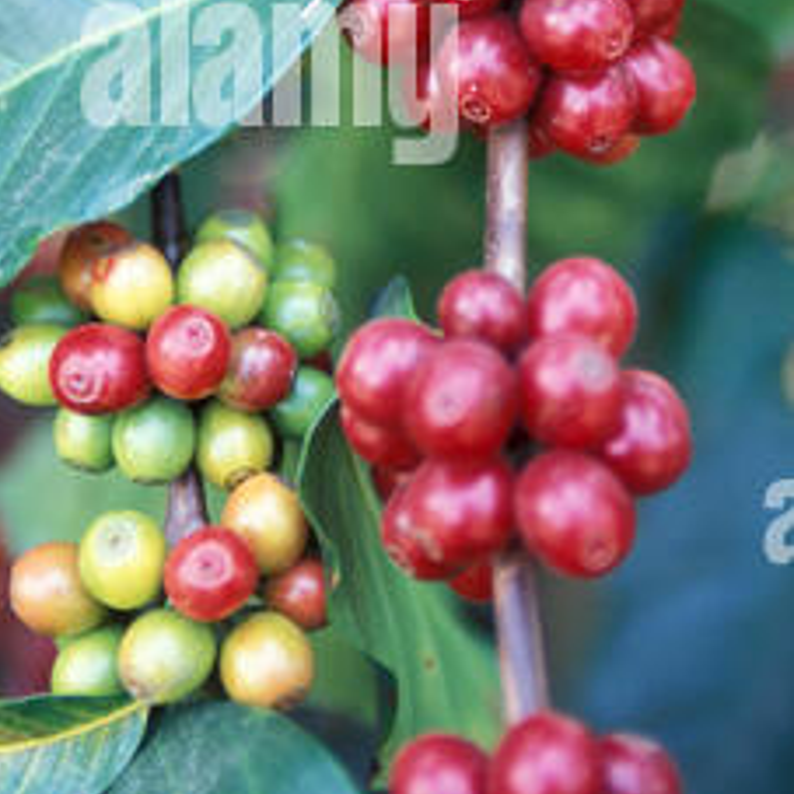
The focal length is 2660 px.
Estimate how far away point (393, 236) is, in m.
0.485
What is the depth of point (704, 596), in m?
0.516
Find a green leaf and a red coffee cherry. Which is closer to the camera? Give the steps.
Green leaf: at (397, 603), depth: about 35.1 cm
Red coffee cherry: at (575, 512), depth: about 29.5 cm
Comparison: 29.5 < 35.1
Closer: red coffee cherry
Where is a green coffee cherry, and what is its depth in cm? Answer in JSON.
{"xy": [166, 655], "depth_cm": 33.6}
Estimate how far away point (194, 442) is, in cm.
35.8
